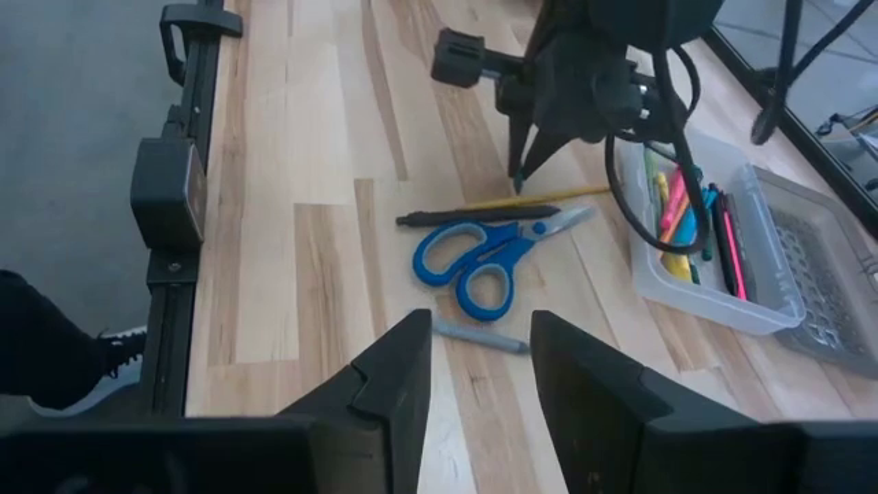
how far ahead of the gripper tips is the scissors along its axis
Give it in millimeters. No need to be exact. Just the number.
224
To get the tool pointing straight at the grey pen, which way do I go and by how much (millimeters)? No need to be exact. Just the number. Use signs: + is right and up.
-7, -92
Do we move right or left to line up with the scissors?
right
